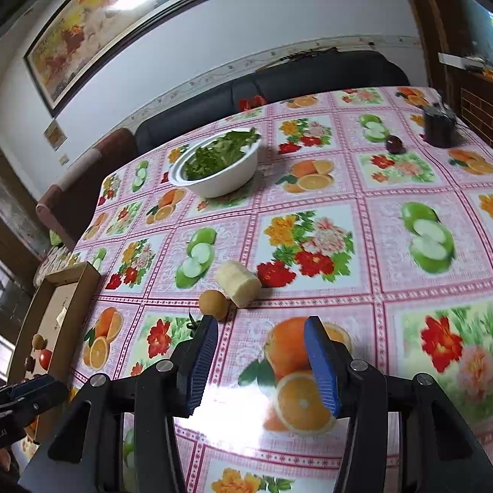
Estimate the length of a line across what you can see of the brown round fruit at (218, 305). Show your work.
Real size ~ 2.9 cm
Edge pixels: (198, 298), (229, 310)
Size in the image = sqrt((229 - 198)**2 + (310 - 298)**2) = 33 px
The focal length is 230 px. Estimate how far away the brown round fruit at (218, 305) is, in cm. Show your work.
Distance from the camera = focal length * real size / size in the image = 230 * 2.9 / 33 = 20.2 cm
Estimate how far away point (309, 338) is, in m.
0.108
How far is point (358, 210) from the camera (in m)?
0.223
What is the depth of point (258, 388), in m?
0.152
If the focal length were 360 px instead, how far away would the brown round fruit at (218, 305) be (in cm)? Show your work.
Distance from the camera = focal length * real size / size in the image = 360 * 2.9 / 33 = 31.6 cm
